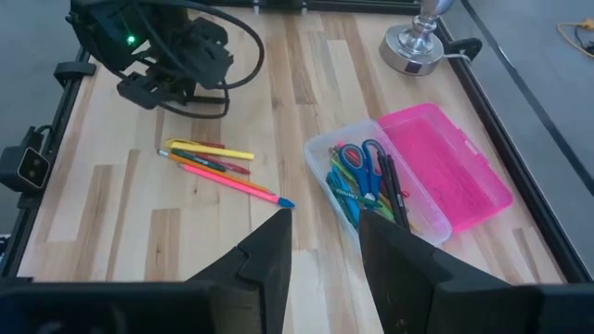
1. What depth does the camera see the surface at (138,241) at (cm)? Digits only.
39
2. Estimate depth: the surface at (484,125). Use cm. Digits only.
57
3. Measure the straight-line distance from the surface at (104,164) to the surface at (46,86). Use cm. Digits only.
158
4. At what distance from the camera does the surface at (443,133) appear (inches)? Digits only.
21
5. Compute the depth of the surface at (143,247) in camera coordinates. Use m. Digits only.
0.39
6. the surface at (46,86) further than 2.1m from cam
Nope
